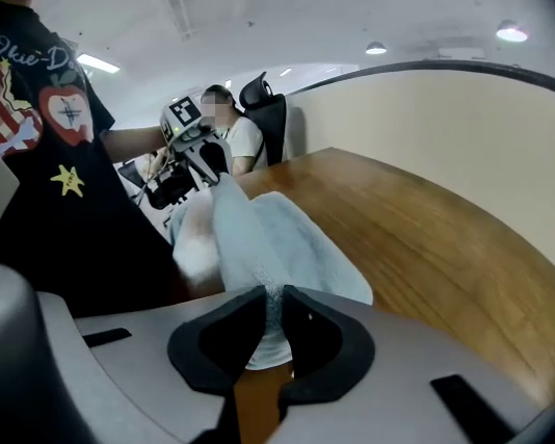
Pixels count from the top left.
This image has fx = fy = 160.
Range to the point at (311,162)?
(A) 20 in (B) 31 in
(A) 20 in
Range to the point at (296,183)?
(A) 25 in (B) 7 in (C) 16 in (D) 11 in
(C) 16 in
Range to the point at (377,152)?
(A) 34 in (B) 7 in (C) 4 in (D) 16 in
(D) 16 in
